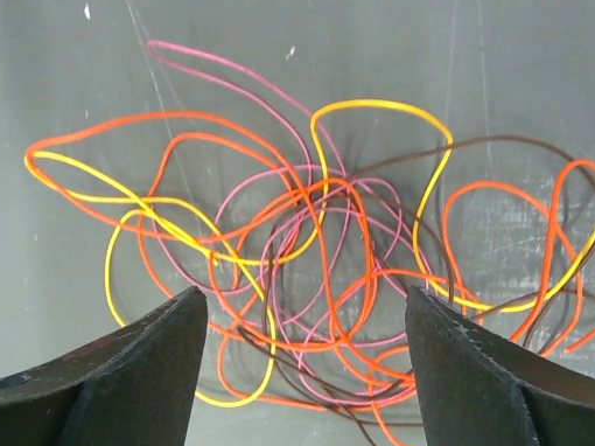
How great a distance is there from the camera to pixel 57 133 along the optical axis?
10.21 inches

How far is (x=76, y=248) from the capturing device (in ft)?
0.873

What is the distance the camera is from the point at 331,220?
0.224 metres

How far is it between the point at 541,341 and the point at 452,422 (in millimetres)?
134

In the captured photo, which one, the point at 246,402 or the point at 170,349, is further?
the point at 246,402

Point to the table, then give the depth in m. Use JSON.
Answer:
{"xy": [37, 68], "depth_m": 0.257}

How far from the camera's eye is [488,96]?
0.198 m

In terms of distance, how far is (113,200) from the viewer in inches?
10.02

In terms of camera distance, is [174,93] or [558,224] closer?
[558,224]

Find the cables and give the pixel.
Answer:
(329, 257)

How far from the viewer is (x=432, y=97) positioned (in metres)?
0.205

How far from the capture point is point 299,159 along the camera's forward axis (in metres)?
0.225

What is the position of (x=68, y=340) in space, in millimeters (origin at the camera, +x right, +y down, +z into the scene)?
(-138, 71, 277)

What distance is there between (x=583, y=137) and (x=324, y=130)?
4.47 inches

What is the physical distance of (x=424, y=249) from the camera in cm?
21.4

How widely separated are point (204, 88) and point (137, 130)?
4.5 centimetres

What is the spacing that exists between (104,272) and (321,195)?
0.134 m

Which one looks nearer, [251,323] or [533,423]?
[533,423]

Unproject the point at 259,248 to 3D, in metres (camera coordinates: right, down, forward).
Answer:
(-0.019, 0.013, 0.236)
